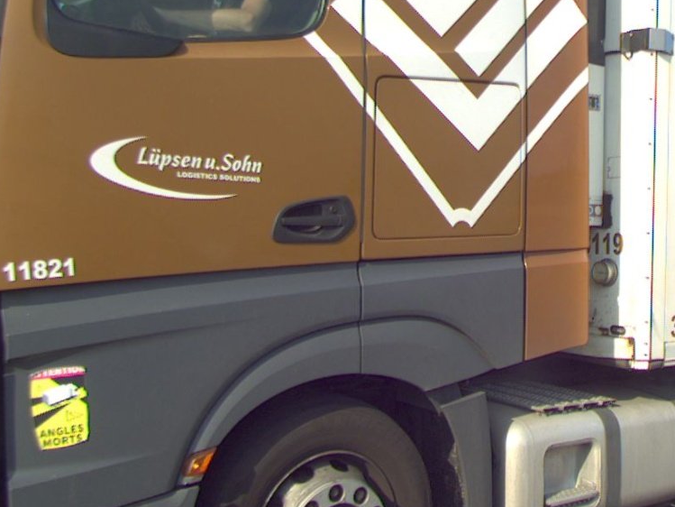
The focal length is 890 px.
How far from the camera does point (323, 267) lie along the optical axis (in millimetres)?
3202

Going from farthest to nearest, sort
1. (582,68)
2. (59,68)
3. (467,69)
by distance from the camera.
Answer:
1. (582,68)
2. (467,69)
3. (59,68)

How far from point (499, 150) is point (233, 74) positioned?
3.71ft

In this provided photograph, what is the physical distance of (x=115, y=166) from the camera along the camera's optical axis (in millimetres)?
2885

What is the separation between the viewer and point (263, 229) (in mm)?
3090

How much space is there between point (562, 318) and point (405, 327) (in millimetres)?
805

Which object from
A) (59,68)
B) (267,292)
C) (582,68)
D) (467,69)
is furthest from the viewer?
(582,68)

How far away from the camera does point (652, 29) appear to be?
3.92 meters

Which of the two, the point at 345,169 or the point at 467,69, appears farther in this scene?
the point at 467,69

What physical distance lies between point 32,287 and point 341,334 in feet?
3.21

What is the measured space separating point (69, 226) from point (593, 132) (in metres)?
2.45

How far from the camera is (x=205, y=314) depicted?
2.96 metres

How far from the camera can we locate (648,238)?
4.00 m

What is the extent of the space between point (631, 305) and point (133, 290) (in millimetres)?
2273

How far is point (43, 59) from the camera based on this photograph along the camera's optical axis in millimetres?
2784

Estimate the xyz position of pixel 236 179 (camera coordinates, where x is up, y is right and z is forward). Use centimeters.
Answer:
(23, -32, 305)

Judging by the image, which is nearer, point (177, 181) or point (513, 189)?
point (177, 181)

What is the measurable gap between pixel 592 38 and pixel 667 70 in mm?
385

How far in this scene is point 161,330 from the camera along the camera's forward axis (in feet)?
9.40

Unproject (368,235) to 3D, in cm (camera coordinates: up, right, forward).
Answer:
(6, 12, 327)

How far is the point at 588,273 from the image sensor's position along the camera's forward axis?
419 centimetres

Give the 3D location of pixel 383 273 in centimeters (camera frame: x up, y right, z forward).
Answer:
(-7, 17, 329)
